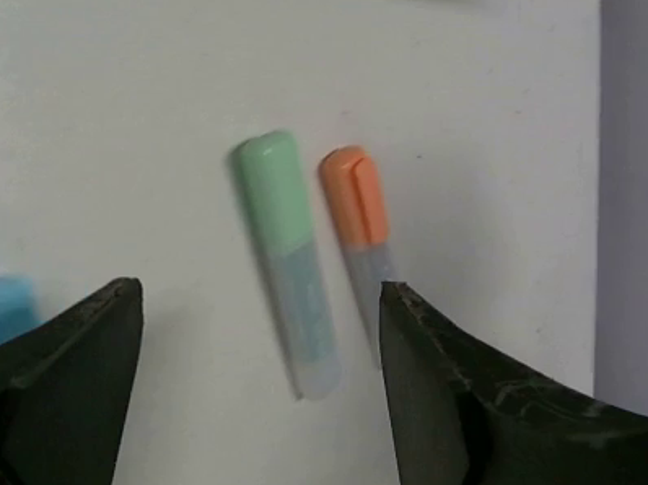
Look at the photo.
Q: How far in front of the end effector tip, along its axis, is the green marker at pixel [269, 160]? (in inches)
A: 3.5 inches
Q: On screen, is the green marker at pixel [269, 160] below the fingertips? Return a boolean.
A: false
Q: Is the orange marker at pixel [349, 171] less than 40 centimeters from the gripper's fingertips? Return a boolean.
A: true
